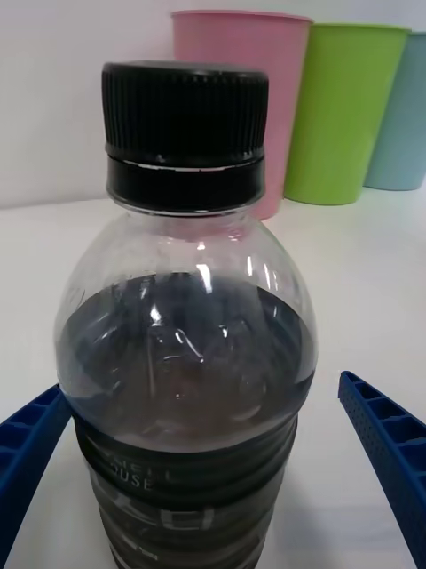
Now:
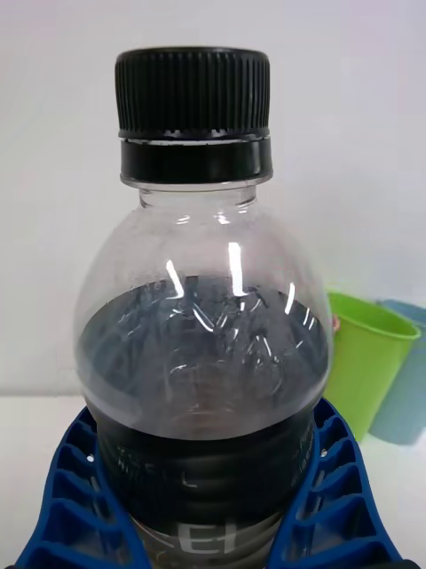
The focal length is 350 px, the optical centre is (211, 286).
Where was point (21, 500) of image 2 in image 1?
[22, 264]
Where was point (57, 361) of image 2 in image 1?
[23, 164]
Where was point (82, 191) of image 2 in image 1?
out of view
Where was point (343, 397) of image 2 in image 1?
[333, 129]
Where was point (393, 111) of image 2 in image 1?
out of view
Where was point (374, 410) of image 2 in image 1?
[370, 142]
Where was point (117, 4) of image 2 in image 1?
out of view
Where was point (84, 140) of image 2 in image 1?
out of view
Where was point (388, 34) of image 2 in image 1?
out of view
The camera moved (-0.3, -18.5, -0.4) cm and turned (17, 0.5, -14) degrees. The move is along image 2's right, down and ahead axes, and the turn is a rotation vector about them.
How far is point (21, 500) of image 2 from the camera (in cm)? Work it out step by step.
Match in image 1: (22, 264)
Lens distortion: small
Corrected for the turn = (22, 264) rotated by (-17, -0.5, 14) degrees = (15, 322)
Shift in y = 322 - 500 = -178 px
Pixels from centre = 322 - 286 = 36 px
Depth = (focal length · move down - pixels from centre · move ahead) / shift = (350 · (-18.5) - 36 · (-0.4)) / (-178) = (-6475 - (-14.4)) / (-178) = -6460.6 / (-178) = 36.3 cm
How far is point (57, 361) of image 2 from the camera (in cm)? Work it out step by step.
Match in image 1: (23, 164)
Lens distortion: small
Corrected for the turn = (23, 164) rotated by (-17, -0.5, 14) degrees = (53, 233)
Shift in y = 233 - 361 = -128 px
Pixels from centre = 233 - 286 = -53 px
Depth = (focal length · move down - pixels from centre · move ahead) / shift = (350 · (-18.5) - (-53) · (-0.4)) / (-128) = (-6475 - 21.2) / (-128) = -6496.2 / (-128) = 50.8 cm
